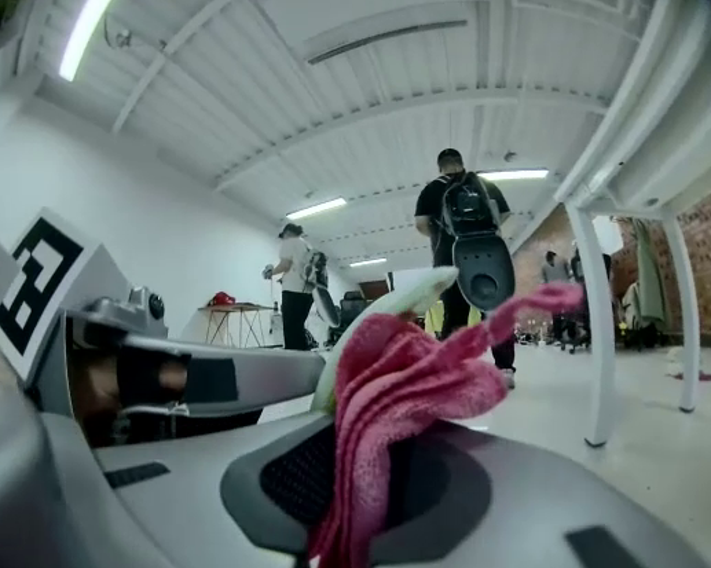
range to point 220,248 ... 3.10 m
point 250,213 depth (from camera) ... 3.80 m
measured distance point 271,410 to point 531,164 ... 4.59 m
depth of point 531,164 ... 2.63 m
